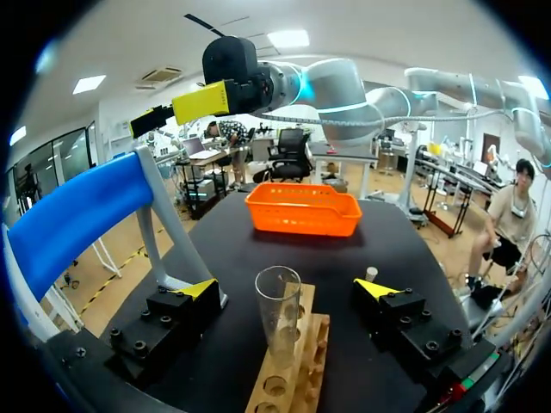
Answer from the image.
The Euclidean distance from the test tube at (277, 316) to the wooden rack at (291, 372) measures 0.101m.
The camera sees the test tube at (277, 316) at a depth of 0.081m.
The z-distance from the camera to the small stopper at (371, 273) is 0.306m.
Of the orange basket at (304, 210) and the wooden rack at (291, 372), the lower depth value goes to the wooden rack.
